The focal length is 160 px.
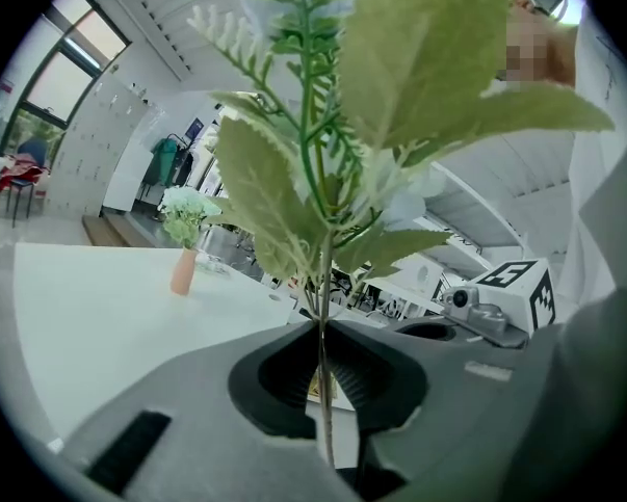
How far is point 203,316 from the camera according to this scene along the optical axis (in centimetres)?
33.5

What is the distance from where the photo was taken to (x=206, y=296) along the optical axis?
0.420 metres

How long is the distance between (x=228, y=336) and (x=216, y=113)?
4.598 metres

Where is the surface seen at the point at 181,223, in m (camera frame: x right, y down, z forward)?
(-0.326, -0.065, 0.319)

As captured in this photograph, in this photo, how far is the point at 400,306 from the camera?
143.70 inches

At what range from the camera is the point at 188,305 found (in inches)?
13.31

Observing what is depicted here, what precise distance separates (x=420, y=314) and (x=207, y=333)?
450.1 cm

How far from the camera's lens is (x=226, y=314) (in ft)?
1.299

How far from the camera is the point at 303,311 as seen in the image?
0.892 meters

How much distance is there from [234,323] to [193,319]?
0.106 meters

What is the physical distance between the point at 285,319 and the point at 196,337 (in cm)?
31.8

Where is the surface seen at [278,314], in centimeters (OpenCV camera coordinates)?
(-13.0, 23.4, 54.9)

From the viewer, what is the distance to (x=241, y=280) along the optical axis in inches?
26.97

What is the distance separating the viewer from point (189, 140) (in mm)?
2370

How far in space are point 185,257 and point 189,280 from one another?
69 millimetres

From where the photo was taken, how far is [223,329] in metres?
0.331

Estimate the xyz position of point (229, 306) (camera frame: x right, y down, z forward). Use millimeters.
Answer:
(-261, 172, 442)

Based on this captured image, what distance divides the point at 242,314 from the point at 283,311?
184 mm
